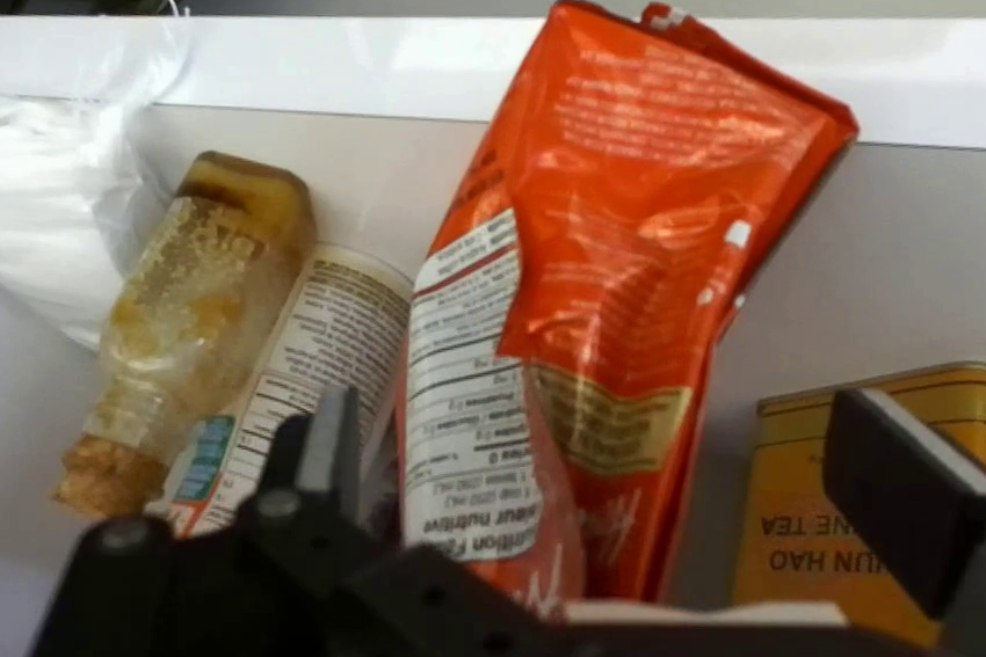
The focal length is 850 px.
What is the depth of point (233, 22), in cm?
27.2
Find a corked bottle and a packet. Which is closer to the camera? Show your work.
Corked bottle: at (202, 298), depth ≈ 25.6 cm
Packet: at (661, 147), depth ≈ 16.7 cm
Depths: 16.7 < 25.6
Closer to the camera: packet
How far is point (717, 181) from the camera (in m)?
0.161
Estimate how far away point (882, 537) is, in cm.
14.1
